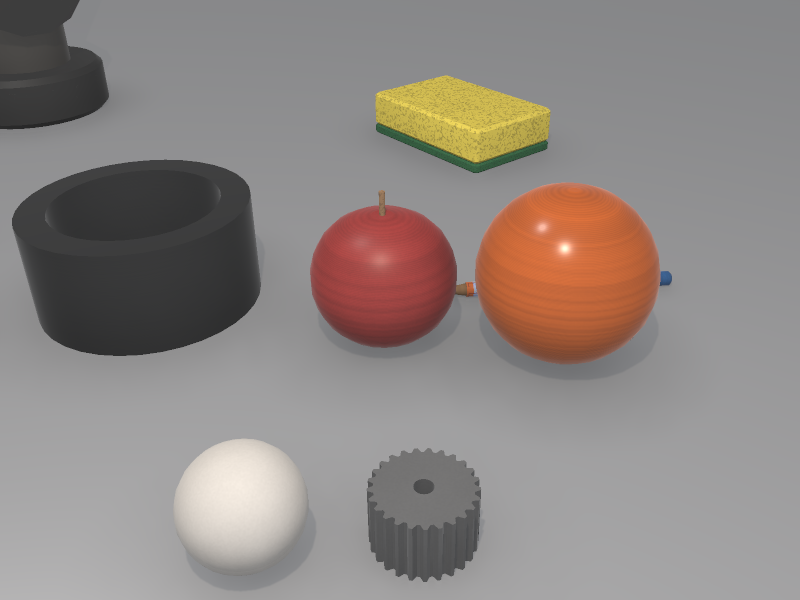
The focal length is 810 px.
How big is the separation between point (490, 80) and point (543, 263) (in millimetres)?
427

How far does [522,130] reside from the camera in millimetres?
524

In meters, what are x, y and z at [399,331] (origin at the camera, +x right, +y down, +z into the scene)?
(0.000, 0.013, 0.326)

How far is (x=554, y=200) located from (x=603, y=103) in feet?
1.178

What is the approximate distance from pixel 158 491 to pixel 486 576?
0.115 m

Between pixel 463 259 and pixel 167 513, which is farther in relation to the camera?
pixel 463 259

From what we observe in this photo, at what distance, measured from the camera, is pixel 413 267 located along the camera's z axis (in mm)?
317

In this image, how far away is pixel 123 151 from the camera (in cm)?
55.4

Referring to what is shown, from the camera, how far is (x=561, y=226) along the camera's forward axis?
0.297 metres

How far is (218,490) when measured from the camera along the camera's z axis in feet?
0.744

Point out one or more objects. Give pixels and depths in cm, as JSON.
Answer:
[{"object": "ball", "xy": [567, 273], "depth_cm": 29.3}, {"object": "gear", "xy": [423, 514], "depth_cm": 23.8}]

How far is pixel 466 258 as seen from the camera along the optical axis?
1.372 feet

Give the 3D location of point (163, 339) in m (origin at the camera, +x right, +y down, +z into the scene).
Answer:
(-0.101, 0.017, 0.346)

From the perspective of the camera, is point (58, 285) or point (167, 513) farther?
point (58, 285)

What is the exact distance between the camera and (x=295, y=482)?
23.8 centimetres

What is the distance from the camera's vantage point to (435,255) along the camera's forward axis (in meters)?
0.324

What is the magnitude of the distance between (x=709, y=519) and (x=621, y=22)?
71.3 centimetres

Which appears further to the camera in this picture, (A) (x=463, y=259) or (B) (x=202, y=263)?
(A) (x=463, y=259)
